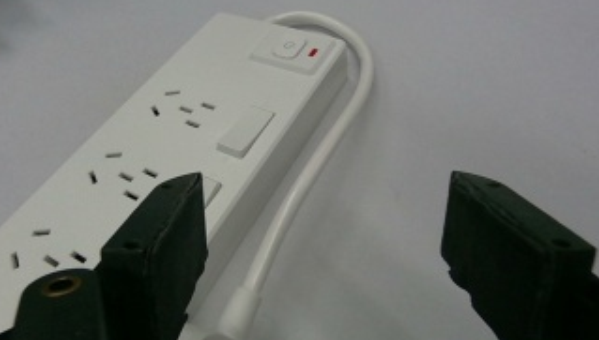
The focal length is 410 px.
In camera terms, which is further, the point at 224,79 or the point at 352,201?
the point at 224,79

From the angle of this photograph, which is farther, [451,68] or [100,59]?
[100,59]

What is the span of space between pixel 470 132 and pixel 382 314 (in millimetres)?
103

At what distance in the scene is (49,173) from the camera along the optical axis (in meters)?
0.216

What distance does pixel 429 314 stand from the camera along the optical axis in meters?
0.154

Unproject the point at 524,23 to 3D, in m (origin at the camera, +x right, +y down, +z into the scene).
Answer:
(0.136, -0.089, 0.249)

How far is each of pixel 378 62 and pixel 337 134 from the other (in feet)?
0.279

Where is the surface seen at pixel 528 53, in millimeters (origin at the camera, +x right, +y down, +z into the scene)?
(129, -66, 233)

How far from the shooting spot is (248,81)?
205 millimetres

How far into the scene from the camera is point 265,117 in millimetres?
189

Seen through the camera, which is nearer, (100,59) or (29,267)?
(29,267)

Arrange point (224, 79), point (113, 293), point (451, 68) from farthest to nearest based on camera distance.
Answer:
point (451, 68) → point (224, 79) → point (113, 293)

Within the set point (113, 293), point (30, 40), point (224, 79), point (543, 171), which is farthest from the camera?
point (30, 40)

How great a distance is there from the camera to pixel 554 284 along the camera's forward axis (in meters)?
0.068

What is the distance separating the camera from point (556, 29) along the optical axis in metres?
0.243

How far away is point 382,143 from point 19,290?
0.547 feet

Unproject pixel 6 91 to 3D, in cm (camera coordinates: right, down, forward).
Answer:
(-19.4, -5.2, 26.4)

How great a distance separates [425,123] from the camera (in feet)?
0.688

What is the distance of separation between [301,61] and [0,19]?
0.273 m

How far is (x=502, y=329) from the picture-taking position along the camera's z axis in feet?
0.261

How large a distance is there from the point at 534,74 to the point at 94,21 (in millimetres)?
298

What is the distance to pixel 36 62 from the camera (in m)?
0.280

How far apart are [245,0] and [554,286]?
0.925 feet
